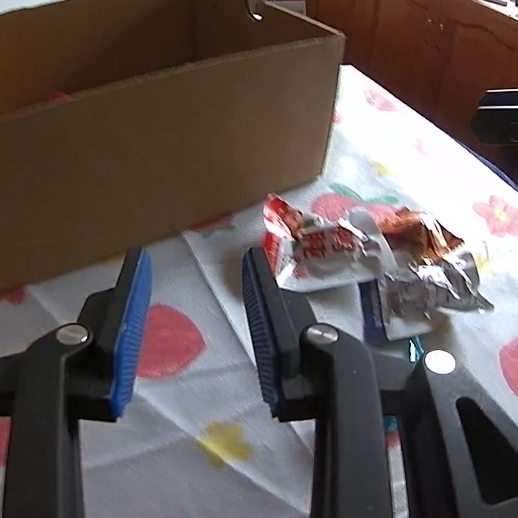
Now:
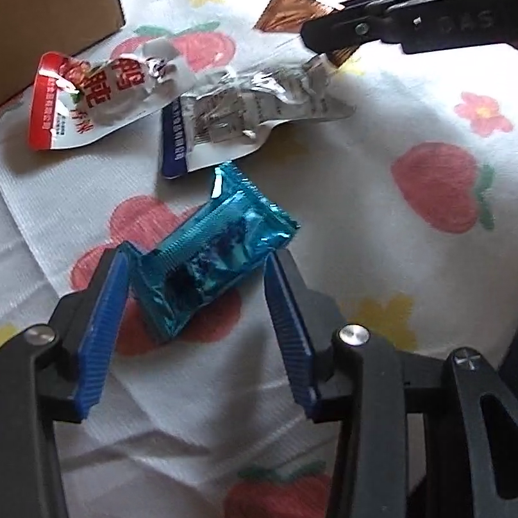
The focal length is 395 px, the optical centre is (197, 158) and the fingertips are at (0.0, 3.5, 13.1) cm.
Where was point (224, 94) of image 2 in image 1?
[415, 283]
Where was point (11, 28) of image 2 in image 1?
[247, 163]
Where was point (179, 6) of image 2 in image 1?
[365, 170]
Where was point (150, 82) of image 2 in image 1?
[358, 251]
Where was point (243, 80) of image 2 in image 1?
[428, 274]
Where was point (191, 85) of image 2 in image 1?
[393, 268]
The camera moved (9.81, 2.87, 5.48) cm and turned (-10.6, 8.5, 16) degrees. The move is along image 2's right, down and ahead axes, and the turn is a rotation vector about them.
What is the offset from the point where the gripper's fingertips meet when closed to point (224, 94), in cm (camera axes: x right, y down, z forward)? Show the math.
Match in image 1: (415, 283)
Lens distortion: too large to triangulate
Depth ≈ 17.5 cm
Right of the camera = (x - centre x) · depth / focal length = (224 - 197) · 17.5 / 395 = 1.2 cm
Down from the camera = (y - centre y) · depth / focal length = (94 - 158) · 17.5 / 395 = -2.8 cm
Offset = (right, down, depth) - fingertips = (1.2, -2.8, 17.5) - (0.0, 3.5, 13.1) = (1.2, -6.3, 4.4) cm
Between the fingers? no
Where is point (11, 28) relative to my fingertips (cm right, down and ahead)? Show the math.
Match in image 1: (247, 163)
Lens distortion: too large to triangulate
Depth ≈ 20.5 cm
Right of the camera ≈ -10.9 cm
Down from the camera ≈ -7.7 cm
Offset = (right, down, depth) - fingertips = (-10.9, -7.7, 20.5) - (0.0, 3.5, 13.1) = (-10.9, -11.2, 7.4) cm
Between the fingers? no
